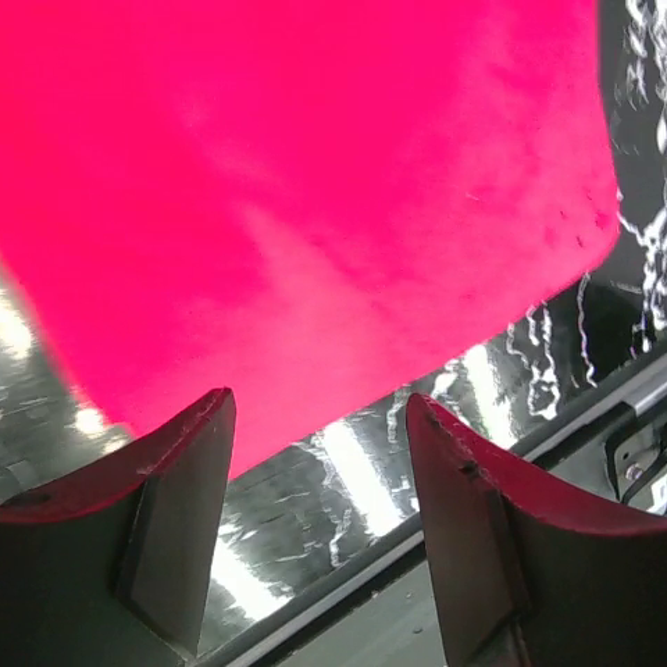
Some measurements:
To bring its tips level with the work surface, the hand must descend 0.102 metres.
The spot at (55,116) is 0.039 metres above the work surface.
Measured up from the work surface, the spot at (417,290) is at 0.033 metres.
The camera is 0.220 metres above the work surface.
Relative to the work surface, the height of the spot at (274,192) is 0.030 metres.
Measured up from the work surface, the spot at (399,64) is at 0.034 metres.
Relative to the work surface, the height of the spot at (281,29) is 0.034 metres.
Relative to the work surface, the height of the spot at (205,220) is 0.030 metres.
